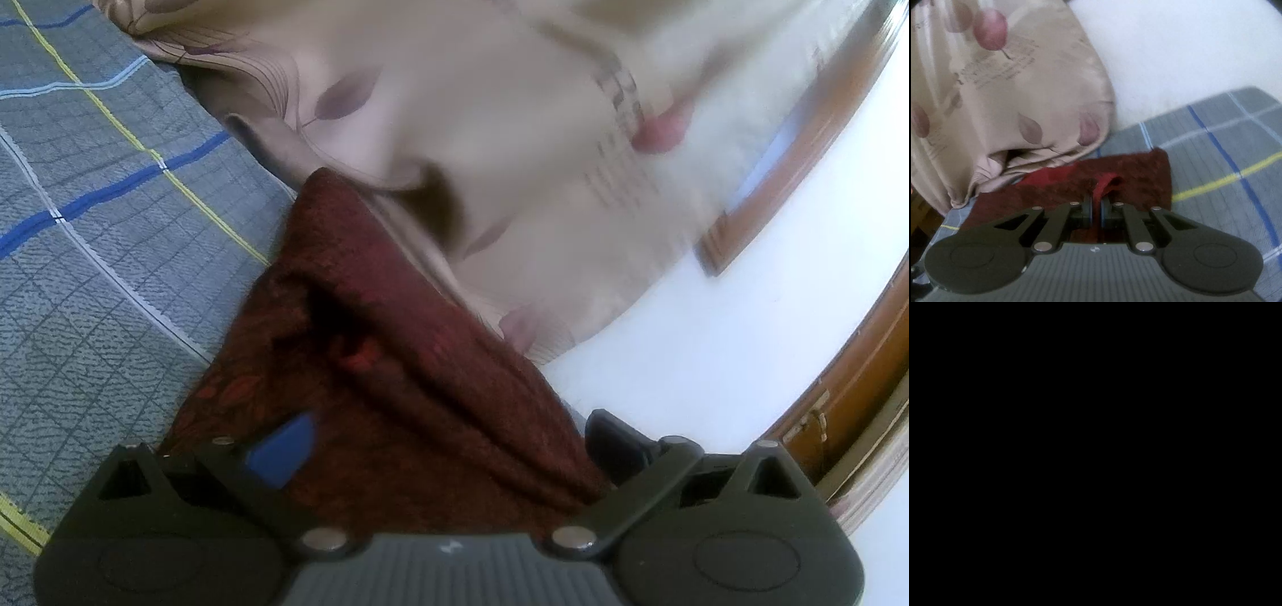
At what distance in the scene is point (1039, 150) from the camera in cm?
44.3

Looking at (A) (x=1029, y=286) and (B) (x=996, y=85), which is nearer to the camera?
(A) (x=1029, y=286)

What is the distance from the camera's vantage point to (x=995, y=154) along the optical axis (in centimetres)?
41.7

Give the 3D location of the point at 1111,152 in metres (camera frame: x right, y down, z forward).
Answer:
(0.031, -0.005, 0.341)

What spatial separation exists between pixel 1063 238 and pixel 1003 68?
0.401 metres

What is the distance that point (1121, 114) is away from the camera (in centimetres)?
38.2

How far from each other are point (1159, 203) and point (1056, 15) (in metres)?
0.367

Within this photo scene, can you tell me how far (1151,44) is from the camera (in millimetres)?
276

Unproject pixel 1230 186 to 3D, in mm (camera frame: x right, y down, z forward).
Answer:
(158, 37, 157)

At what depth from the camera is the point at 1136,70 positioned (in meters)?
0.316

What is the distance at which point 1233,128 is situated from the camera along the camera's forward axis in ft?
0.709

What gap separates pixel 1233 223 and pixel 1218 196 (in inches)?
1.61

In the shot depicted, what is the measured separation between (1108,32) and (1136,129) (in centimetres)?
20.9

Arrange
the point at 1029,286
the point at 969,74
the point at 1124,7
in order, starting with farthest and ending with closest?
the point at 969,74 > the point at 1124,7 > the point at 1029,286

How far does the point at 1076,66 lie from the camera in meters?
0.323

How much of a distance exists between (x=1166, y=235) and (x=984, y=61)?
1.429 feet

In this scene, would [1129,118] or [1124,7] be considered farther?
[1129,118]

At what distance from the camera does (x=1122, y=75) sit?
1.079 feet

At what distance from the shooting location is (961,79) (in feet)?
0.901

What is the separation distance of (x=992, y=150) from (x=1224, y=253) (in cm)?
47.3

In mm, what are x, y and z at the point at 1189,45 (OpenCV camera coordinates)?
(188, -218, 257)

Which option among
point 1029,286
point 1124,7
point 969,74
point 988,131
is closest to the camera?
point 1029,286

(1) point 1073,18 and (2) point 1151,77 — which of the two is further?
(2) point 1151,77
